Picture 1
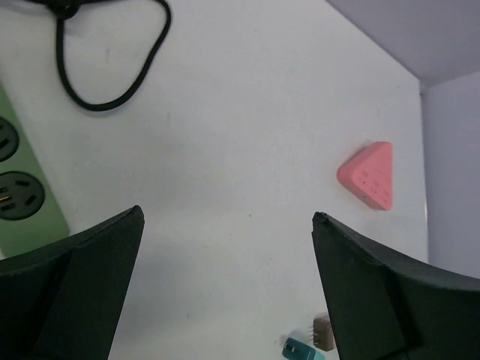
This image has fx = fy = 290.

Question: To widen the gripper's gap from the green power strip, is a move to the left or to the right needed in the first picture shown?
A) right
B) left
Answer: A) right

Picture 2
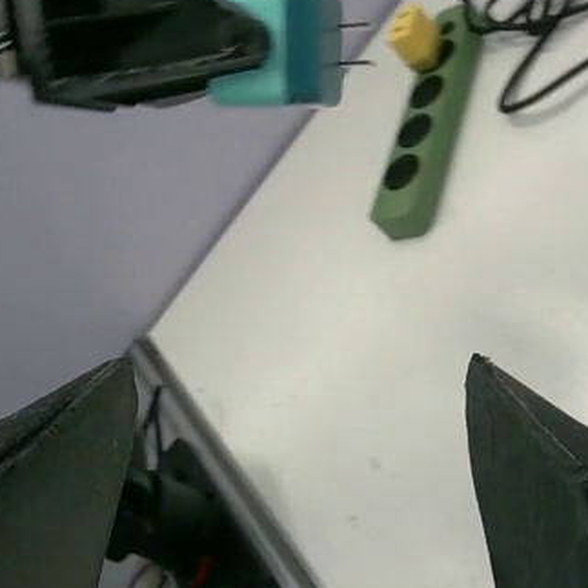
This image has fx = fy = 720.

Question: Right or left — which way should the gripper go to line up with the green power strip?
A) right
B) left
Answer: A) right

